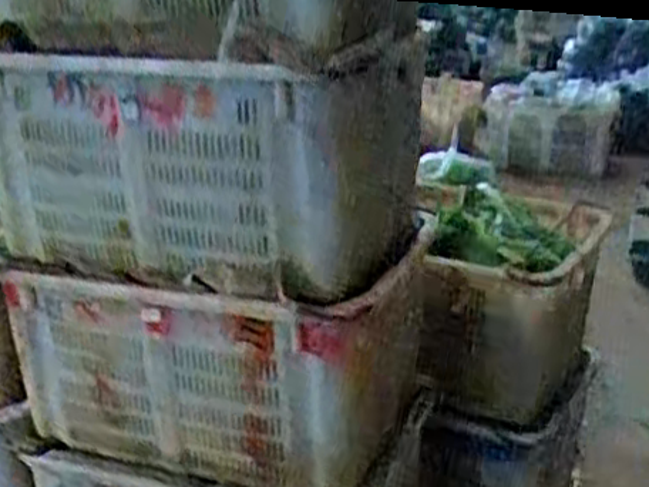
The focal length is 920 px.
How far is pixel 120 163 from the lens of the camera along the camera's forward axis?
4.133ft

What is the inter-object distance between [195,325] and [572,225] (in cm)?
113.4

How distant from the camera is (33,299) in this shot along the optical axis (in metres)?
1.402

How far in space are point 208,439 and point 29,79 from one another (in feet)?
1.902

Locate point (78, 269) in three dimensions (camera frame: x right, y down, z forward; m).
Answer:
(-0.357, 0.038, 1.352)

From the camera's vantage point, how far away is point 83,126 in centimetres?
125.5

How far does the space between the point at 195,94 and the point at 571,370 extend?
138.1 cm

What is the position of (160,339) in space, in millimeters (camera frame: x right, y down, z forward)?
(-234, 137, 1318)

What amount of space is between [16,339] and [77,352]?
125 mm

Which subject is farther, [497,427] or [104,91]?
[497,427]

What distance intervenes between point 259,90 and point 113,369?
526mm

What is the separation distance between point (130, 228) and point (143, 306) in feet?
0.365

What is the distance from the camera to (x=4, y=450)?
157.7 cm

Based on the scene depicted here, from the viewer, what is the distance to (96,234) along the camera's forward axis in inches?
52.82

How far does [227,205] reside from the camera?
3.951 feet

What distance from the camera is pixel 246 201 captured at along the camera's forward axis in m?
1.211

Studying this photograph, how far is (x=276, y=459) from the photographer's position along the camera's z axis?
4.513 feet

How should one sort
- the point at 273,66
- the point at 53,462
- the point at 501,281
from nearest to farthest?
the point at 273,66
the point at 53,462
the point at 501,281

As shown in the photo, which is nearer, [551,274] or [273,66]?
[273,66]

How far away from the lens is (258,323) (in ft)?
4.154

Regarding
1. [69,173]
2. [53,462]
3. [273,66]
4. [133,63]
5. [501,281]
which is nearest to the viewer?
[273,66]

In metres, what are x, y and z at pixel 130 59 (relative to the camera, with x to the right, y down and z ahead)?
(-0.249, -0.236, 1.189)

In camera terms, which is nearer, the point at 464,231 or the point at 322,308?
the point at 322,308
